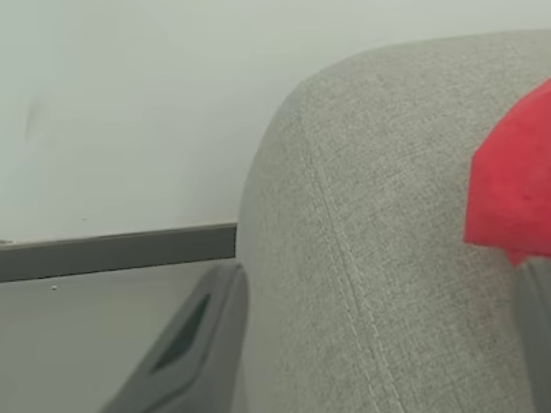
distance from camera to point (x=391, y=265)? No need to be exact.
The camera is separated from point (x=391, y=265) by 26 cm.
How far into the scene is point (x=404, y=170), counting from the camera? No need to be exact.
Looking through the camera, point (x=404, y=170) is about 30 cm away.
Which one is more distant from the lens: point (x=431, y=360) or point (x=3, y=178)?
Looking at point (x=431, y=360) and point (x=3, y=178), the one further back is point (x=3, y=178).
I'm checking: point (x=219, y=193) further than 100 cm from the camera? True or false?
False
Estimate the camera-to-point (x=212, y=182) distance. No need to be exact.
In camera coordinates, point (x=212, y=182) has a depth of 77 cm.
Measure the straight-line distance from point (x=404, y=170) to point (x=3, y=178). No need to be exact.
From point (x=404, y=170) to point (x=3, y=178) it is 55 cm.
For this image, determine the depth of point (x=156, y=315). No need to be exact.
Point (x=156, y=315) sits 75 cm from the camera.
